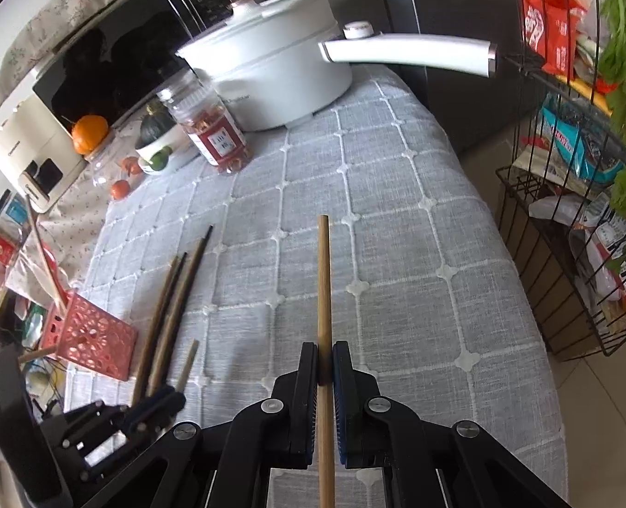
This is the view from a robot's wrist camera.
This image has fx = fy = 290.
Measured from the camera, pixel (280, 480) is 154 mm away.
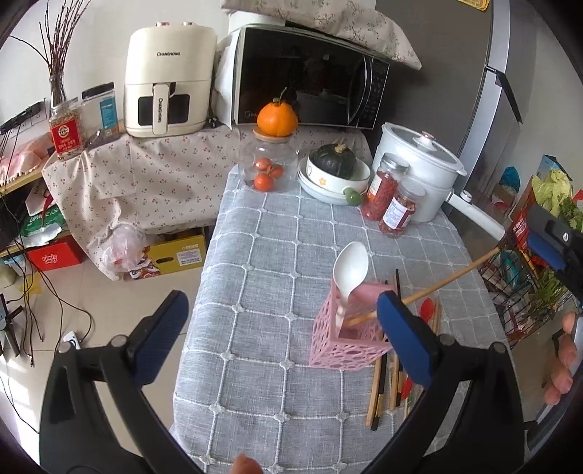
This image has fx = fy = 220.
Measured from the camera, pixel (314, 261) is 361 mm away.
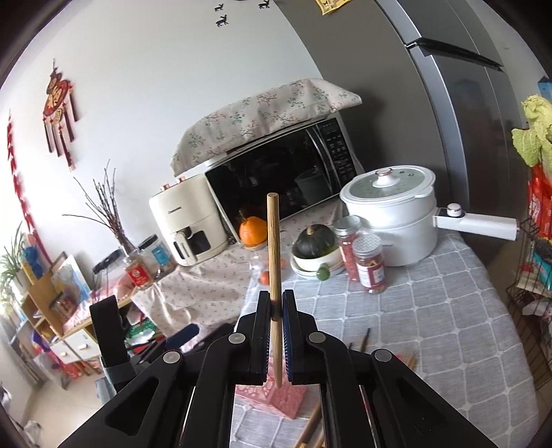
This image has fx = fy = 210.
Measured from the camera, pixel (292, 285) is 549 mm away.
